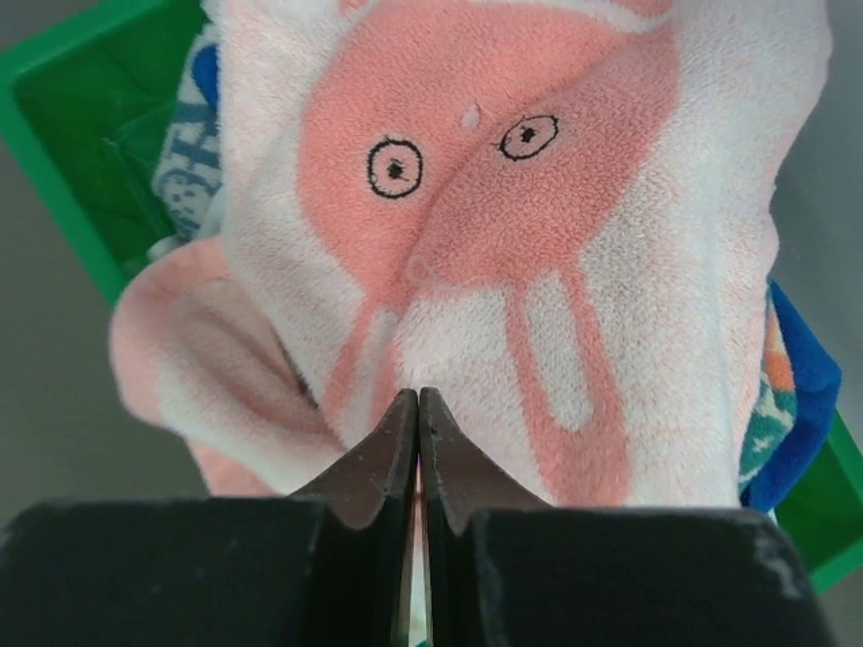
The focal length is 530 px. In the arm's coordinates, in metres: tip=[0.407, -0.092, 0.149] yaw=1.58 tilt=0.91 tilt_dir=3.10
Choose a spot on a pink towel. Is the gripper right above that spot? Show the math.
Pink towel: at (499, 202)
Spot straight below the gripper: (412, 391)
Offset right in the picture ~ 0.026 m
Offset up in the picture ~ 0.060 m
Picture right, in the arm's axes = (cos(yaw), sin(yaw)) = (cos(1.58), sin(1.58)) = (-0.009, 1.000)
Picture up, in the arm's axes = (-sin(yaw), cos(yaw)) = (-1.000, -0.009)
Move = offset right * picture right + offset up * picture up = 0.026 * (-0.009, 1.000) + 0.060 * (-1.000, -0.009) = (-0.060, 0.025) m
Target = tip + move = (0.407, -0.092) + (-0.060, 0.025) = (0.347, -0.067) m
Distance to move = sqrt((-0.060)**2 + 0.025**2) = 0.065 m
Lined up (within 0.02 m)? 0.065 >= 0.02, so no
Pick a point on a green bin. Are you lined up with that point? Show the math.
Green bin: at (88, 88)
Spot straight below the gripper: (412, 391)
Offset right in the picture ~ -0.137 m
Offset up in the picture ~ 0.123 m
Picture right, in the arm's axes = (cos(yaw), sin(yaw)) = (cos(1.58), sin(1.58)) = (-0.009, 1.000)
Picture up, in the arm's axes = (-sin(yaw), cos(yaw)) = (-1.000, -0.009)
Move = offset right * picture right + offset up * picture up = -0.137 * (-0.009, 1.000) + 0.123 * (-1.000, -0.009) = (-0.122, -0.138) m
Target = tip + move = (0.407, -0.092) + (-0.122, -0.138) = (0.285, -0.230) m
Distance to move = sqrt((-0.122)**2 + (-0.138)**2) = 0.184 m
Lined up (within 0.02 m)? 0.184 >= 0.02, so no
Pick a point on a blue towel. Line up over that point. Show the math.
Blue towel: at (816, 371)
Spot straight below the gripper: (412, 391)
Offset right in the picture ~ 0.154 m
Offset up in the picture ~ 0.008 m
Picture right, in the arm's axes = (cos(yaw), sin(yaw)) = (cos(1.58), sin(1.58)) = (-0.009, 1.000)
Picture up, in the arm's axes = (-sin(yaw), cos(yaw)) = (-1.000, -0.009)
Move = offset right * picture right + offset up * picture up = 0.154 * (-0.009, 1.000) + 0.008 * (-1.000, -0.009) = (-0.009, 0.154) m
Target = tip + move = (0.407, -0.092) + (-0.009, 0.154) = (0.398, 0.062) m
Distance to move = sqrt((-0.009)**2 + 0.154**2) = 0.154 m
Lined up to begin with (within 0.02 m)? 0.154 >= 0.02, so no
